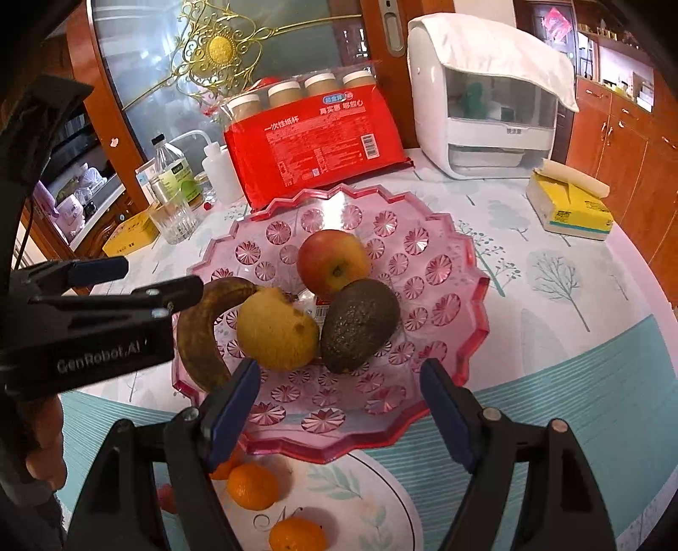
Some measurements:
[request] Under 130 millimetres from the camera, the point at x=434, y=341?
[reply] no
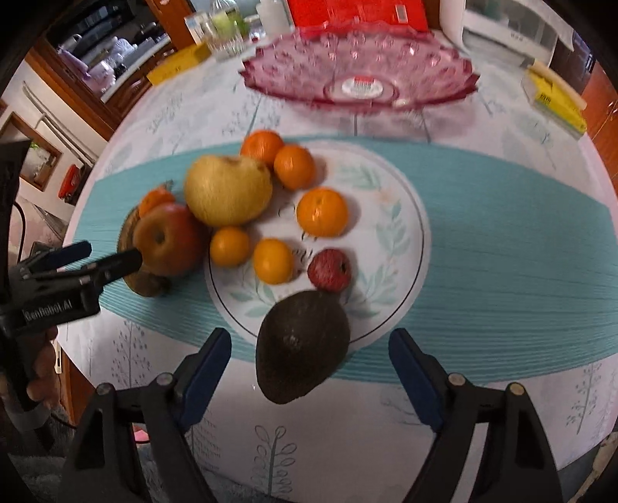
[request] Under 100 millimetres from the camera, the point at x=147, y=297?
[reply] no
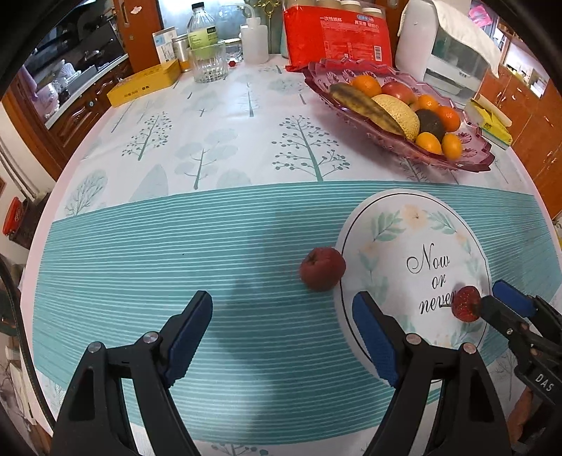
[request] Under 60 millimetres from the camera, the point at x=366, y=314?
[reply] no
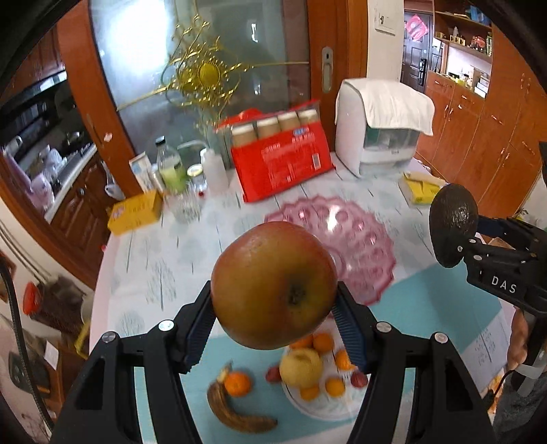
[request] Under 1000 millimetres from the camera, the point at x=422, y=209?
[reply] yes
